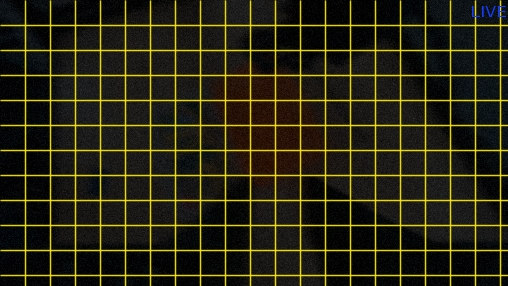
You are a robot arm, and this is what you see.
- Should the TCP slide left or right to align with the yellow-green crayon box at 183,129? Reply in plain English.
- The yellow-green crayon box at 183,129? left.
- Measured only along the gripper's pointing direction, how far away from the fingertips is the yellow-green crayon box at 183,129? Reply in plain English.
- Looks like 333 millimetres.
